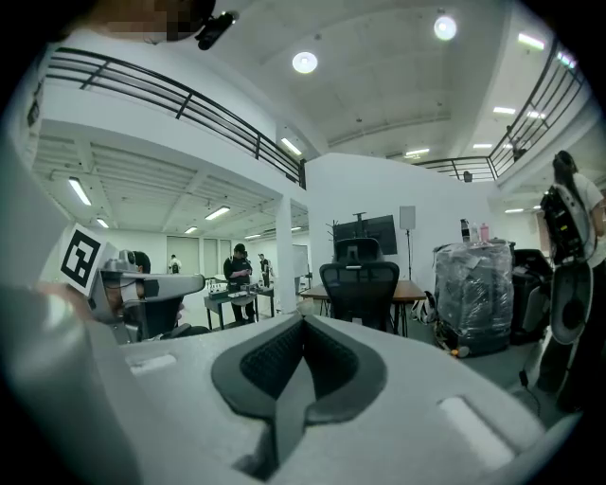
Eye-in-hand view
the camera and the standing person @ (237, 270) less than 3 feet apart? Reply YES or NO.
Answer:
NO
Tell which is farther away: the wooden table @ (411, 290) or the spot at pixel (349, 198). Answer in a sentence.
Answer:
The spot at pixel (349, 198) is farther.
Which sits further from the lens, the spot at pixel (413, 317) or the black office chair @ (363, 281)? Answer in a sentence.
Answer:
The spot at pixel (413, 317) is further away.
